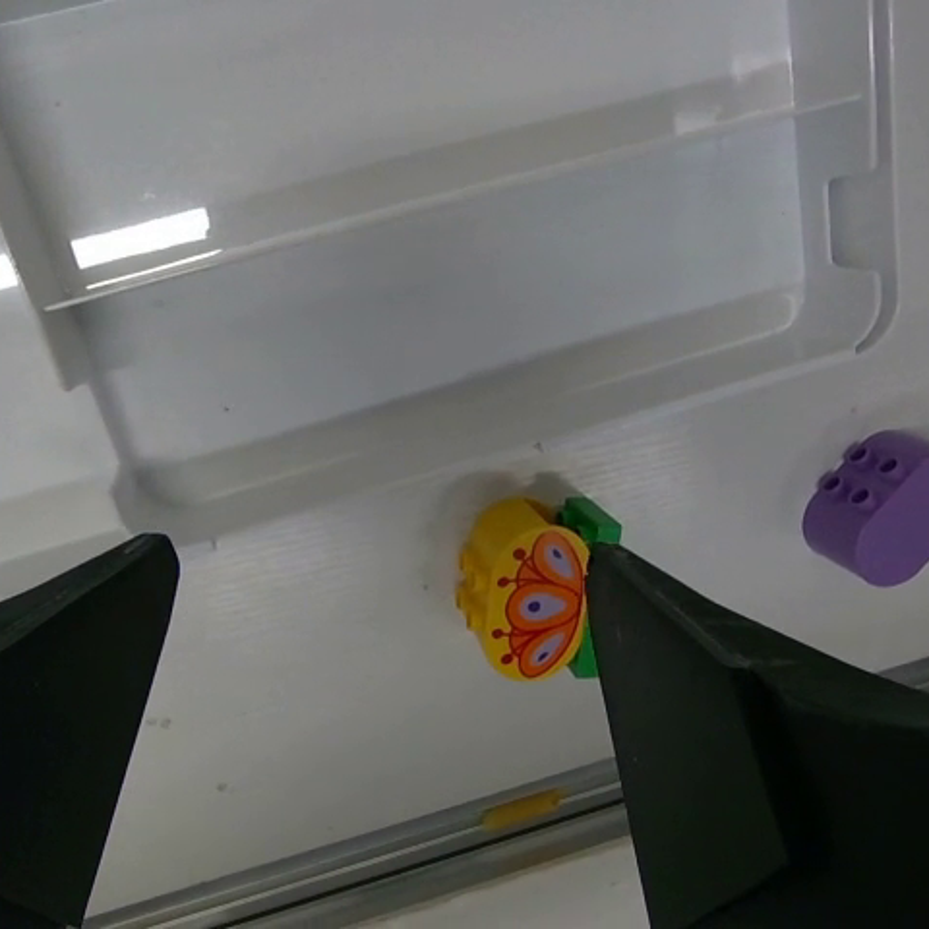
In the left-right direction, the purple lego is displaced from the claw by 19.8cm to the right.
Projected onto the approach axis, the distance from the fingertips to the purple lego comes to 9.9cm.
